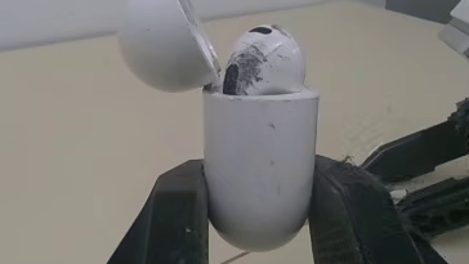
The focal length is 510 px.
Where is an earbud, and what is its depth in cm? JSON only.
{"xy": [267, 66], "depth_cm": 8.3}
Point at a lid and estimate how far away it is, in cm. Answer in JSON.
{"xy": [168, 50], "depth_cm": 8.3}
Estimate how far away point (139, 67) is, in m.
0.087
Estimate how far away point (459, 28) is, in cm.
24.4
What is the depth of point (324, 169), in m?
0.085
